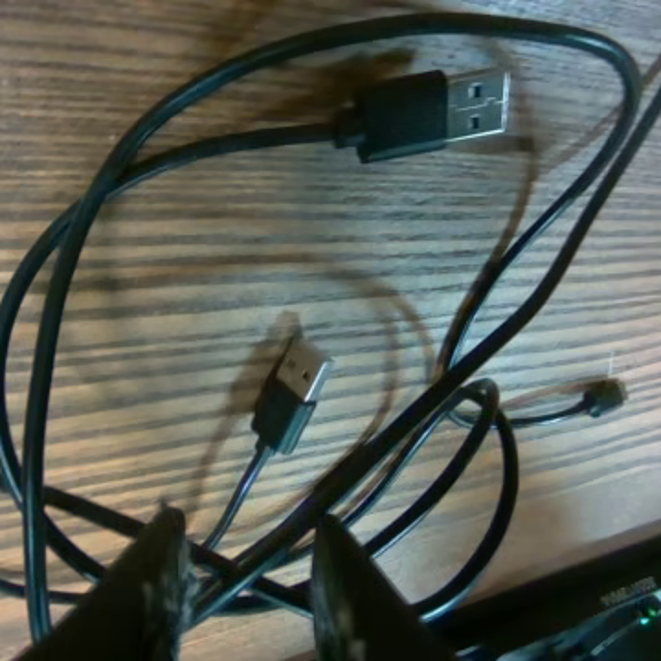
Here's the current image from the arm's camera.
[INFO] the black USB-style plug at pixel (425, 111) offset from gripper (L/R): 3.4 cm right
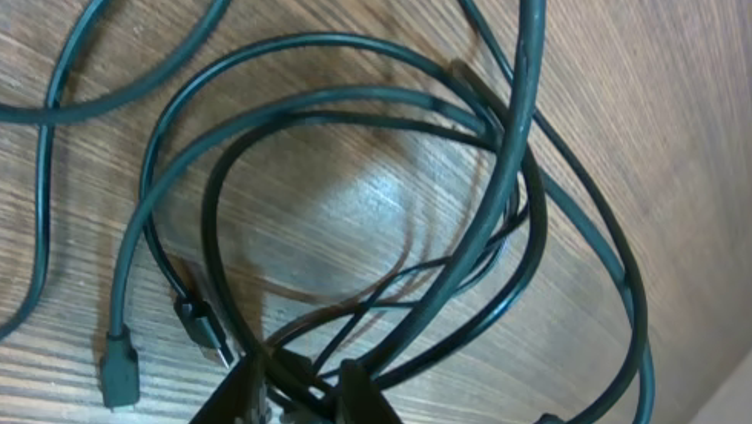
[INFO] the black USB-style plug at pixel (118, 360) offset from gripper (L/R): 6.2 cm left
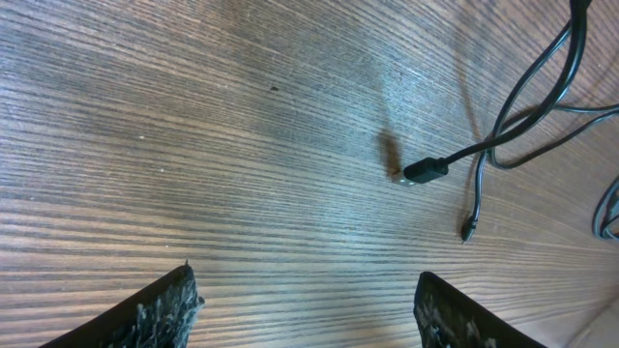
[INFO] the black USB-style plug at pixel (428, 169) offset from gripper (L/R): 6.3 cm right
